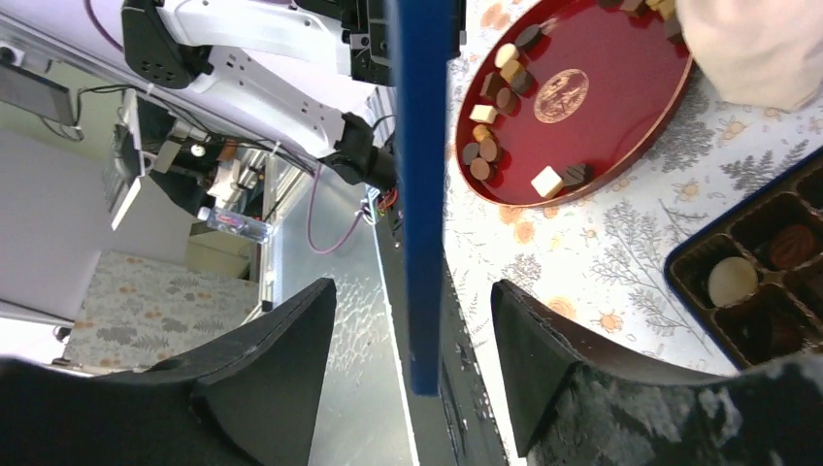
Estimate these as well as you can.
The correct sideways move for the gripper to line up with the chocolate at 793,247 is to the right.
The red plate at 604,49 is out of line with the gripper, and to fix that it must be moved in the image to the left.
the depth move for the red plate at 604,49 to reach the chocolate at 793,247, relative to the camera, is closer
